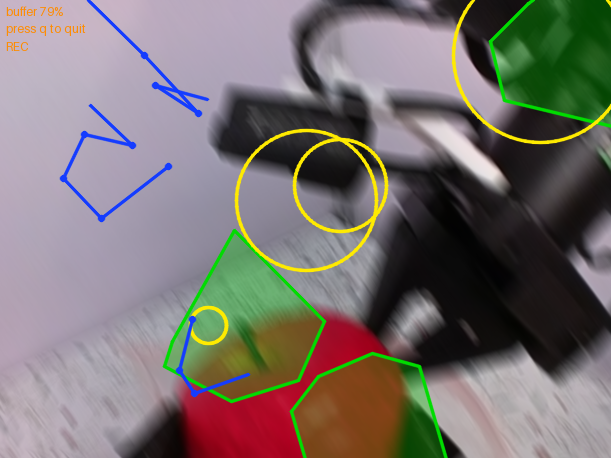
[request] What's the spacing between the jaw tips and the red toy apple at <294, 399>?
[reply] 25 mm
